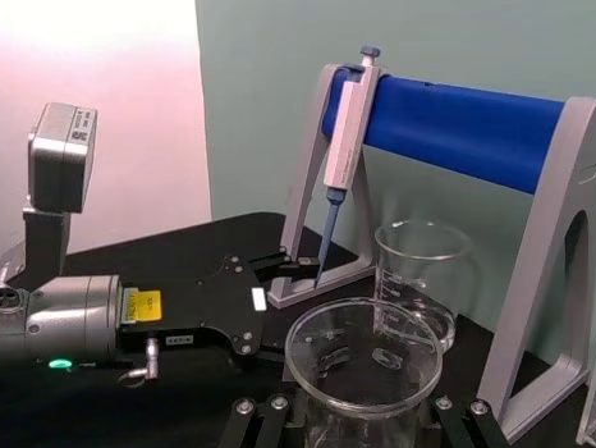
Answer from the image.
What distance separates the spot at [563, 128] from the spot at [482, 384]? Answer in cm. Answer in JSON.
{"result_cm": 19.8}

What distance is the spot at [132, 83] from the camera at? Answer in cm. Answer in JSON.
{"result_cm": 97.7}

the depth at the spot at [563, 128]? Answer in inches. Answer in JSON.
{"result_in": 12.8}

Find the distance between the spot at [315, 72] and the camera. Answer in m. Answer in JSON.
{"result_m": 0.712}

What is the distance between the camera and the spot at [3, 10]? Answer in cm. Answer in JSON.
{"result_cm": 83.9}

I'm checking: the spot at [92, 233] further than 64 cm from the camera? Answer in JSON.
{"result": true}

